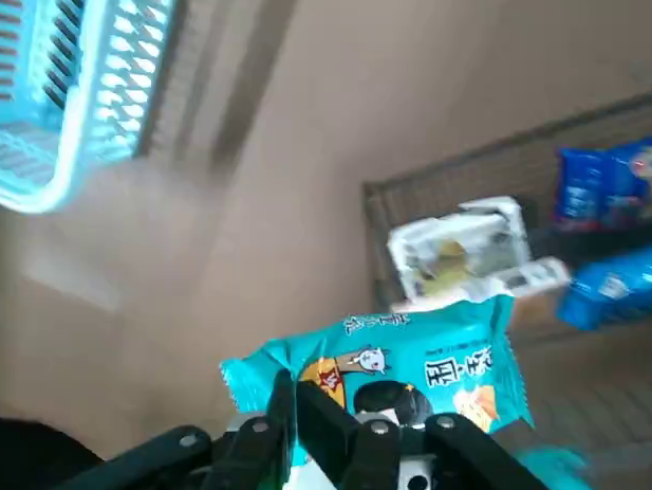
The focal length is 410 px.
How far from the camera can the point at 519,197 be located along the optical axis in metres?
0.517

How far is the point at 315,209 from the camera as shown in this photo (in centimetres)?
56.1

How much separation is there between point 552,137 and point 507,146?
0.168 feet

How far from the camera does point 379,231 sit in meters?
0.555

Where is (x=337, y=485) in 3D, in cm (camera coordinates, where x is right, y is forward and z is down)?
(0.2, 7.9, 4.7)

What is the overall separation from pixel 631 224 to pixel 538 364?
23.0cm

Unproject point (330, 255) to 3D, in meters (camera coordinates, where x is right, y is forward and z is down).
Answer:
(0.006, 0.579, 0.015)

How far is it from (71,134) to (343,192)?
1.027 feet

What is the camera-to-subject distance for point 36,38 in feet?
1.730

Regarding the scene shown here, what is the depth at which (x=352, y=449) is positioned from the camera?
98mm

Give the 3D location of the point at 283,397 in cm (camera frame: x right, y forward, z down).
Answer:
(-1.3, 12.6, 4.7)

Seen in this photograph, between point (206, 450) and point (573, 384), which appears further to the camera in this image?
point (573, 384)

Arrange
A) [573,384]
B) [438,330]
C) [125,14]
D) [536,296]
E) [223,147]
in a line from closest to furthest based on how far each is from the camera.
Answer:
[438,330]
[536,296]
[125,14]
[223,147]
[573,384]

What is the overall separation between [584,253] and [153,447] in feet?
1.811

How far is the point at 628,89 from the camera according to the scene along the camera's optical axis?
466 mm

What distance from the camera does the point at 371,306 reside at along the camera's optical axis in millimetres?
595

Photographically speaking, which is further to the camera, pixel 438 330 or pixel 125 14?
pixel 125 14

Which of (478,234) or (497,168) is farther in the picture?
(497,168)

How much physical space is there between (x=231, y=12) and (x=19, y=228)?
1.531 ft

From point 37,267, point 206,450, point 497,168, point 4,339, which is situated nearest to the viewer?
point 206,450

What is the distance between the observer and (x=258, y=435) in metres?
0.104

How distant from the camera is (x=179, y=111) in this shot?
0.544 meters

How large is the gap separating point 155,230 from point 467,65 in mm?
476
